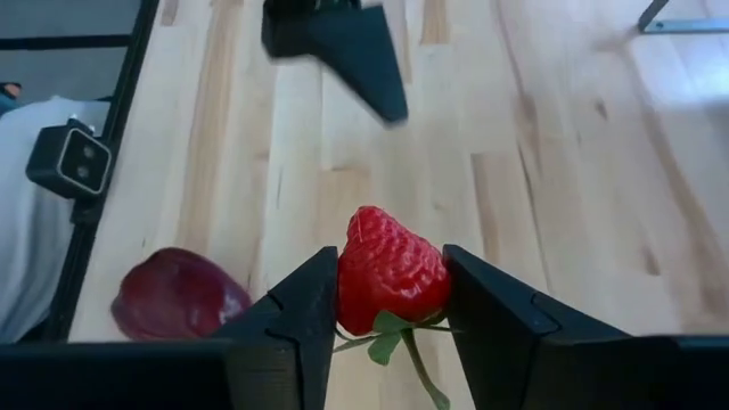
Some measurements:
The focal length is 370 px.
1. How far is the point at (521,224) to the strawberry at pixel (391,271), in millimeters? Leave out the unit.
243
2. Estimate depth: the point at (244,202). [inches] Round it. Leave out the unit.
12
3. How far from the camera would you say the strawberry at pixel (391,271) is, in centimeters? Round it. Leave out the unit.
9
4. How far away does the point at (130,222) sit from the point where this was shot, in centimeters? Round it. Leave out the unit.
31
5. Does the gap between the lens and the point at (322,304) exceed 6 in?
No
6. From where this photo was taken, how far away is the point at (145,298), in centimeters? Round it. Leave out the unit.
22
